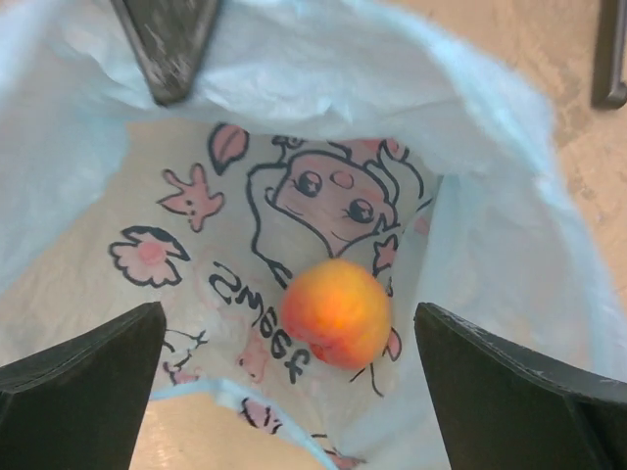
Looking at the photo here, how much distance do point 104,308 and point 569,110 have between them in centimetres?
47.1

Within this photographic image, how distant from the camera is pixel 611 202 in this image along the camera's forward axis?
411 millimetres

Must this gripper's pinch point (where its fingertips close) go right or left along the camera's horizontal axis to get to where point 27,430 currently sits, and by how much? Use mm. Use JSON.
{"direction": "left", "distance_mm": 40}

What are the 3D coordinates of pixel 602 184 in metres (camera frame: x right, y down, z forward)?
(0.274, -0.048, 0.413)

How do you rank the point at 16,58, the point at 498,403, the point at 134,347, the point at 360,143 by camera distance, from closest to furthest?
1. the point at 498,403
2. the point at 134,347
3. the point at 16,58
4. the point at 360,143

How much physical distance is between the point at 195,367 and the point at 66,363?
0.287m

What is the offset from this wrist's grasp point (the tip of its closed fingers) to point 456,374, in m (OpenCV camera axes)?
(0.046, 0.009, -0.034)

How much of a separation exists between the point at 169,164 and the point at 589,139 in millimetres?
398

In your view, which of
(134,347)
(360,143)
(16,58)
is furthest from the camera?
(360,143)

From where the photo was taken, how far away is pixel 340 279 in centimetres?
31.1

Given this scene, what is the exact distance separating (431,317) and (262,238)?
0.257 m

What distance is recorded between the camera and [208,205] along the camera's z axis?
37.6 centimetres

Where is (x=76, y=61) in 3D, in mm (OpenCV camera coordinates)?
(-85, -62, 149)

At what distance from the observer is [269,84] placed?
0.161 metres

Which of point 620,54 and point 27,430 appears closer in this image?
point 27,430

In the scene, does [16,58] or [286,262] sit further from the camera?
[286,262]

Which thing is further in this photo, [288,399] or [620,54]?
[620,54]

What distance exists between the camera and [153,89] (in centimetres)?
14.9

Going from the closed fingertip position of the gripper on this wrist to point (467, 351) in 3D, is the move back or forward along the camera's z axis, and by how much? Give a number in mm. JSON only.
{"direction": "back", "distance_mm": 41}

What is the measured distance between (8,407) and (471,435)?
0.097m

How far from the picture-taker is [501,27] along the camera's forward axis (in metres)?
0.430

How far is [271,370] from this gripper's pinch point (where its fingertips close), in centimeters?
23.1

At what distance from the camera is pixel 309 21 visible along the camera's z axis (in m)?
0.155

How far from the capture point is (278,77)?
0.161 meters

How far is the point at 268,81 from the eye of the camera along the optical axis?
0.527 feet

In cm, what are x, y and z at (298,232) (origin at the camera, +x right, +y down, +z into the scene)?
(-1.4, -0.2, 38.0)

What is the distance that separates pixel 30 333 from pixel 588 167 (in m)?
0.527
